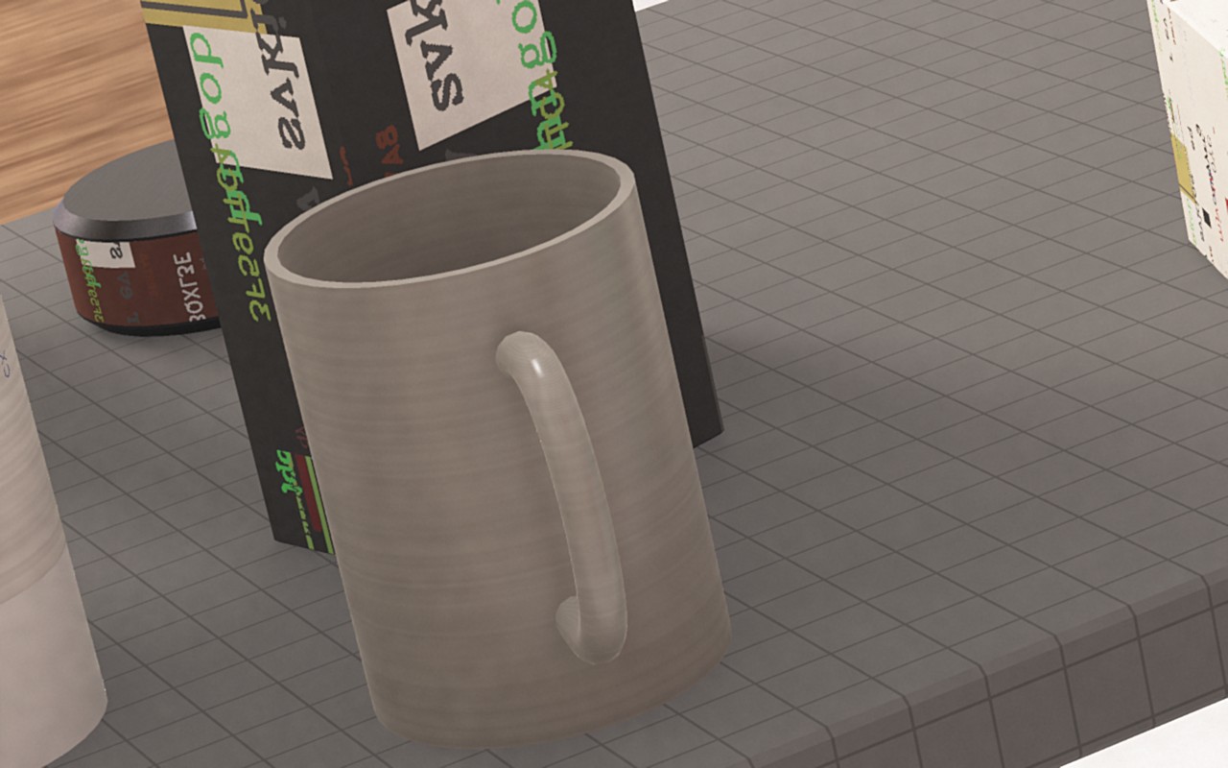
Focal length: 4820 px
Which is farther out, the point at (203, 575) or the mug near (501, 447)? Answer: The point at (203, 575).
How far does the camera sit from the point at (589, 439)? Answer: 98.4 cm.
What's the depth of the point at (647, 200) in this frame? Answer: 116.2 cm.
